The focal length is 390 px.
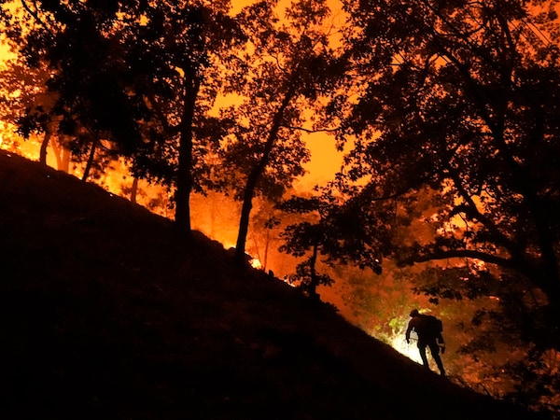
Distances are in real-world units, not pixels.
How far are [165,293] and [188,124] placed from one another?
842 centimetres

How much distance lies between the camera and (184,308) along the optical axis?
915cm

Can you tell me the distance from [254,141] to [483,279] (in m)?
10.4

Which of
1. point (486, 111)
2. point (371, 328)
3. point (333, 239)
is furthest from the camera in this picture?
point (371, 328)

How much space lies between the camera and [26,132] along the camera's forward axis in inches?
283

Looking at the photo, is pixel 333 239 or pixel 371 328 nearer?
pixel 333 239

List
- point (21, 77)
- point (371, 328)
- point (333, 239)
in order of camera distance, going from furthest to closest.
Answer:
point (371, 328)
point (21, 77)
point (333, 239)

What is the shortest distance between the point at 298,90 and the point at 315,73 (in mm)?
3091

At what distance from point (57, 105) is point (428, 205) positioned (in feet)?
44.4

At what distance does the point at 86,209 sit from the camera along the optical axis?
14278 mm

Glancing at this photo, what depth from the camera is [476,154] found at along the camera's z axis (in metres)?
10.8

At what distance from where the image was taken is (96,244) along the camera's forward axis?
11.2 m

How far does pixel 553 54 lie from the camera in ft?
36.1

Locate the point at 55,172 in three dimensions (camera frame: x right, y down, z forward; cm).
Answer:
(-1112, -187, 1920)

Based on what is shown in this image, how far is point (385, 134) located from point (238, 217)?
41.7m

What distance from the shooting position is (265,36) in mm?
15996

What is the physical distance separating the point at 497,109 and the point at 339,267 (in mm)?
22674

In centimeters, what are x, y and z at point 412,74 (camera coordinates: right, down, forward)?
(403, -414, 1176)

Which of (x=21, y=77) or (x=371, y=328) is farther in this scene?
(x=371, y=328)

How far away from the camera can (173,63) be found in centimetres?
764

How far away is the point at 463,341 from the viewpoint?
3704cm

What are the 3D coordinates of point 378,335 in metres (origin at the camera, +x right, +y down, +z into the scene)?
(10.20, 13.00, 39.92)

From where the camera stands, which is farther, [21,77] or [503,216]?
[21,77]
